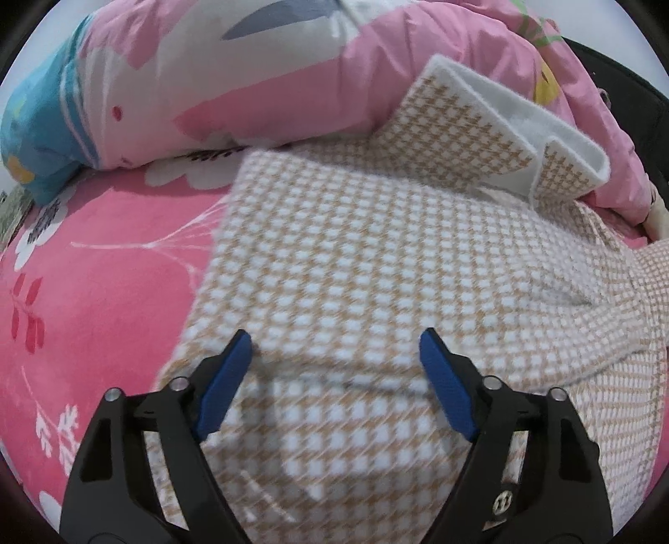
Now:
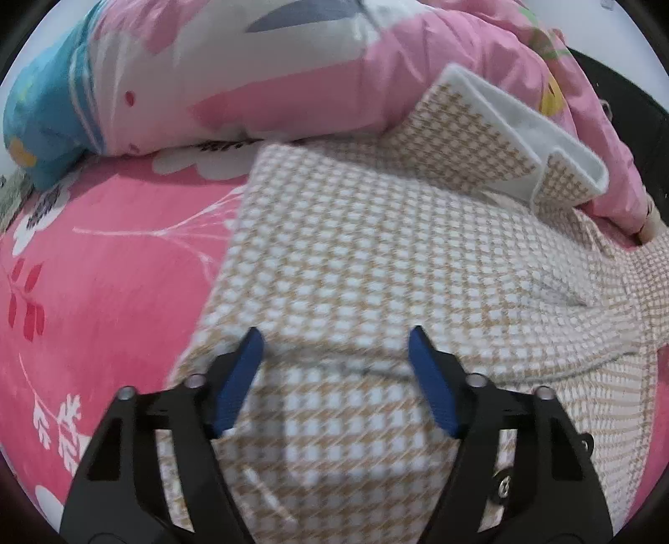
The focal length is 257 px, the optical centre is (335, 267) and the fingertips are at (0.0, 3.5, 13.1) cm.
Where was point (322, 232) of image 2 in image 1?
[305, 239]
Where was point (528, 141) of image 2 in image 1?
[522, 131]
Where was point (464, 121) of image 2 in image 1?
[452, 115]
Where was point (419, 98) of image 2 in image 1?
[404, 93]
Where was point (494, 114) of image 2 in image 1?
[484, 105]
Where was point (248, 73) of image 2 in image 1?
[227, 81]
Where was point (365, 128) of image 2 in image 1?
[351, 129]
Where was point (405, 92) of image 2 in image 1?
[389, 88]
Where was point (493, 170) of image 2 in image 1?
[487, 164]
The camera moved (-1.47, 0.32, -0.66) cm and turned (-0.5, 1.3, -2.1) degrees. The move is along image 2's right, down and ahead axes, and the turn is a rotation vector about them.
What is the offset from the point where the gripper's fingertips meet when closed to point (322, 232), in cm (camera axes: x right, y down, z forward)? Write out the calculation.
In image 1: (305, 239)
Lens distortion: small
Corrected for the turn = (305, 239) rotated by (0.5, -1.3, 2.1) degrees = (300, 235)
Disparity in x = 300 - 322 = -22 px
Pixels from centre = 300 - 335 = -35 px
Depth = (focal length · move right - pixels from centre · move ahead) / disparity = (257 · (-1.47) - (-35) · (-0.66)) / (-22) = (-377.79 - 23.1) / (-22) = -400.89 / (-22) = 18.2 cm
Right of the camera = (x - centre x) · depth / focal length = (322 - 335) · 18.2 / 257 = -0.9 cm
Down from the camera = (y - centre y) · depth / focal length = (232 - 267) · 18.2 / 257 = -2.5 cm
From the fingertips = (right, down, depth) - fingertips = (-0.9, -2.5, 18.2) - (0.0, 3.5, 13.1) = (-0.9, -6.0, 5.1) cm
Between the fingers? no
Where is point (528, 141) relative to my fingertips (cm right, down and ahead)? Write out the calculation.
In image 1: (522, 131)
Lens distortion: too large to triangulate
Estimated depth ≈ 17.0 cm
Right of the camera ≈ 18.2 cm
Down from the camera ≈ -11.9 cm
From the fingertips = (right, down, depth) - fingertips = (18.2, -11.9, 17.0) - (0.0, 3.5, 13.1) = (18.2, -15.4, 3.9) cm
Between the fingers? no
